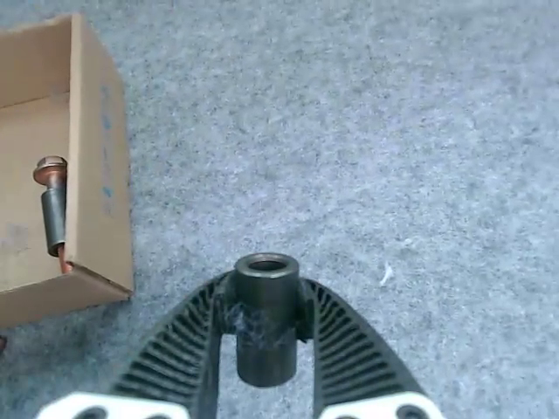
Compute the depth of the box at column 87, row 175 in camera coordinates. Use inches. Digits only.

7.1

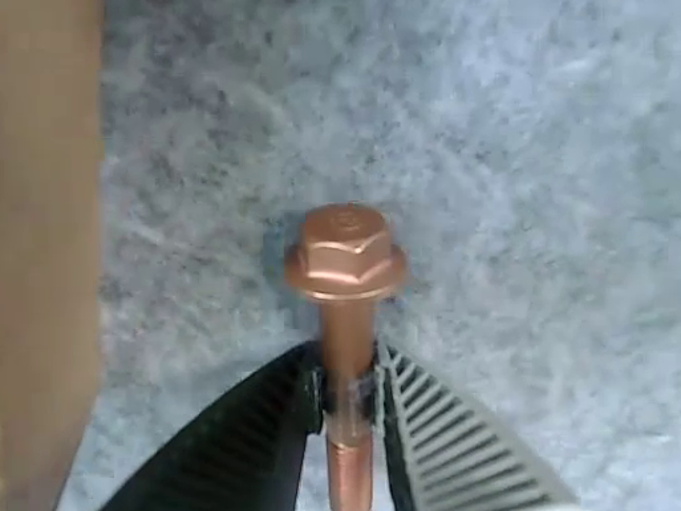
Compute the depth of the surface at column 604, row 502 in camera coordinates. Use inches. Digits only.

6.4

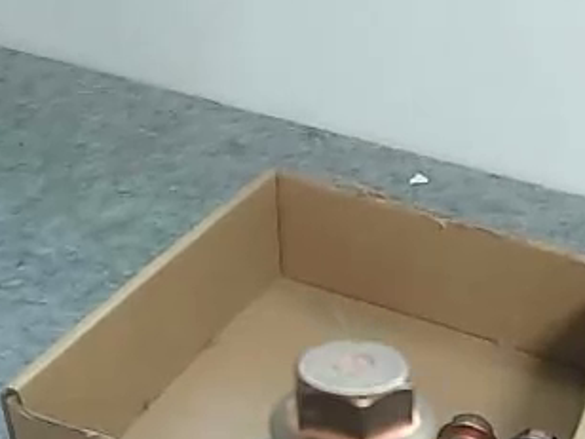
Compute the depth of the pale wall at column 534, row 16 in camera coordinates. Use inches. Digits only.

16.9

